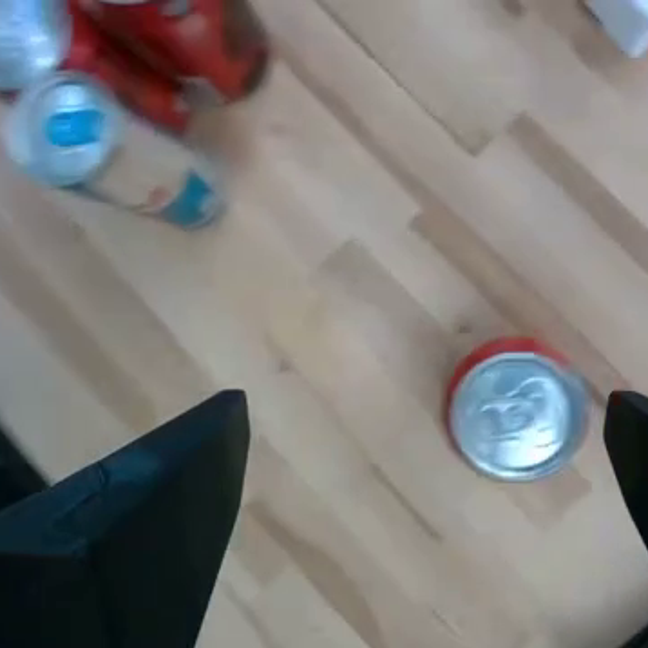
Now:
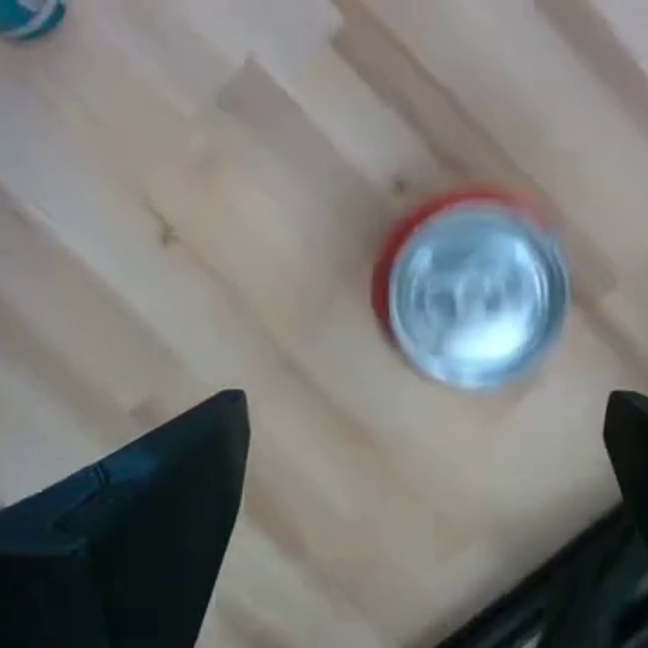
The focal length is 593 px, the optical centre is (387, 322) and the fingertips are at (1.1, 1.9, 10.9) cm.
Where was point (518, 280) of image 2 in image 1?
[547, 403]
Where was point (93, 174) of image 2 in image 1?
[233, 319]
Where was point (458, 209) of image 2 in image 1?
[506, 349]
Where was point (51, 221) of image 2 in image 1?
[199, 353]
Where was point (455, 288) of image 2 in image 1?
[500, 408]
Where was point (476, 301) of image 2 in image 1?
[516, 418]
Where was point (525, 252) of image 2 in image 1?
[552, 382]
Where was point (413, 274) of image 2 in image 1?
[470, 397]
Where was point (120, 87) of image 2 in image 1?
[258, 258]
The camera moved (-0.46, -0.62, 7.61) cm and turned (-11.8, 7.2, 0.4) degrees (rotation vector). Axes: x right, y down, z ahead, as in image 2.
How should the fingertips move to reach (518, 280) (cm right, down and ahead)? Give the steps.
Match in image 1: (547, 403)
Lens distortion: small
Without the rotation = (547, 403) rotated by (11.8, -7.2, -0.4) degrees = (468, 279)
Shift in x = 468 − 518 = -50 px
Pixels from centre = 468 − 387 = 81 px
Depth = (focal length × move right − pixels from centre × move ahead) / shift = (593 × (-0.46) − 81 × 7.61) / (-50) = (-272.78 − 616.41) / (-50) = -889.19 / (-50) = 17.8 cm
Right of the camera = (x − centre x) × depth / focal length = (518 − 387) × 17.8 / 593 = 3.9 cm
Down from the camera = (y − centre y) × depth / focal length = (280 − 322) × 17.8 / 593 = -1.3 cm
From the fingertips = (right, down, depth) − fingertips = (3.9, -1.3, 17.8) − (1.1, 1.9, 10.9) = (2.8, -3.2, 6.9) cm
Between the fingers? no
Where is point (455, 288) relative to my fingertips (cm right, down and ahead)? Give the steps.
Match in image 1: (500, 408)
Lens distortion: small
Without the rotation = (500, 408) rotated by (11.8, -7.2, -0.4) degrees = (423, 284)
Shift in x = 423 − 455 = -32 px
Pixels from centre = 423 − 387 = 36 px
Depth = (focal length × move right − pixels from centre × move ahead) / shift = (593 × (-0.46) − 36 × 7.61) / (-32) = (-272.78 − 273.96) / (-32) = -546.74 / (-32) = 17.1 cm
Right of the camera = (x − centre x) × depth / focal length = (455 − 387) × 17.1 / 593 = 2.0 cm
Down from the camera = (y − centre y) × depth / focal length = (288 − 322) × 17.1 / 593 = -1.0 cm
From the fingertips = (right, down, depth) − fingertips = (2.0, -1.0, 17.1) − (1.1, 1.9, 10.9) = (0.9, -2.9, 6.2) cm
Between the fingers? no
